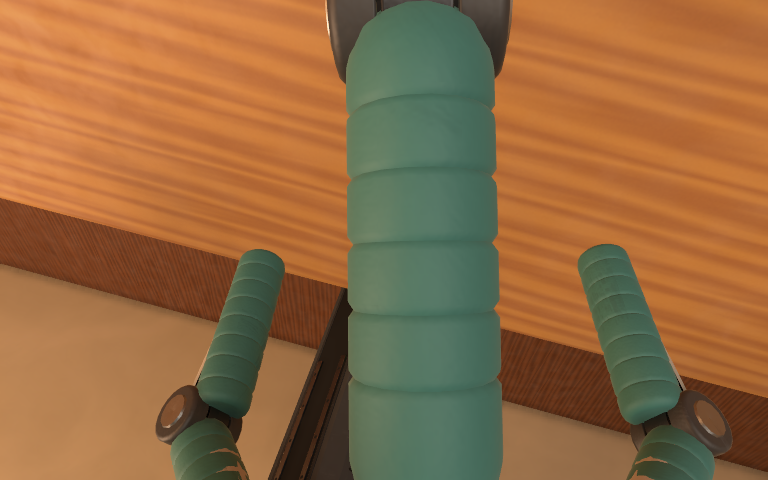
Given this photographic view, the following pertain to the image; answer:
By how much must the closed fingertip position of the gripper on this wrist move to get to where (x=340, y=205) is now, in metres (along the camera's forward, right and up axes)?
(0.314, -0.049, 0.016)

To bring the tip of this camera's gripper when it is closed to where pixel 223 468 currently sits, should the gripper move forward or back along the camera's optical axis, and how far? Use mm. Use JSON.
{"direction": "back", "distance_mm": 26}

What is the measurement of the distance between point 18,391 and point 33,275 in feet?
1.75

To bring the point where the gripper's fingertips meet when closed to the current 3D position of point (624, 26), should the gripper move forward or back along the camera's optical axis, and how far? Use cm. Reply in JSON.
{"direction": "forward", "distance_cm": 16.5}

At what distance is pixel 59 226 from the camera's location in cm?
182.3

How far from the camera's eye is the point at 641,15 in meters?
0.29

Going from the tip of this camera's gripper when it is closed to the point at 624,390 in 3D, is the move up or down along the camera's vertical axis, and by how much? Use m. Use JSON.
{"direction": "down", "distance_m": 0.049}

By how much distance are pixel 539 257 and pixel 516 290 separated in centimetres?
4.7

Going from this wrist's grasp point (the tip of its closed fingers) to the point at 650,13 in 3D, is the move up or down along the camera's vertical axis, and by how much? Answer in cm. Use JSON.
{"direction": "up", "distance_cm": 11.4}

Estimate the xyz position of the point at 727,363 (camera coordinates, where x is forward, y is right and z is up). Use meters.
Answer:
(0.469, 0.316, -0.114)

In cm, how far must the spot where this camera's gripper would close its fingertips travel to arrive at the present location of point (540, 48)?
22.9

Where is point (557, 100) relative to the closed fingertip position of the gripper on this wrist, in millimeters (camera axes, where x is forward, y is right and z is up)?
(204, 104, 77)

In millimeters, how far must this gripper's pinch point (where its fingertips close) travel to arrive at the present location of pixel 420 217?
92

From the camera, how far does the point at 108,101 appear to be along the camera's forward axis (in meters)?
0.43

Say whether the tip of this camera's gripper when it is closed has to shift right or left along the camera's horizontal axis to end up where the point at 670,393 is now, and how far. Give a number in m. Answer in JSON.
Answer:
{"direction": "right", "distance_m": 0.052}

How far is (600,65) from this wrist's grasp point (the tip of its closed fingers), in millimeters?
239

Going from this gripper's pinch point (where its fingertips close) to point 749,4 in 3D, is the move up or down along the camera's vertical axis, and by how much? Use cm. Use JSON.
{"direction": "up", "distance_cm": 11.3}

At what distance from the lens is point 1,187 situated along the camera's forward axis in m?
0.54

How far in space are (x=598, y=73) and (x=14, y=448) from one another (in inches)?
78.46

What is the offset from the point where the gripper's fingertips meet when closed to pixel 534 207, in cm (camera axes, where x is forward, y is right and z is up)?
(26.8, 10.7, 1.1)
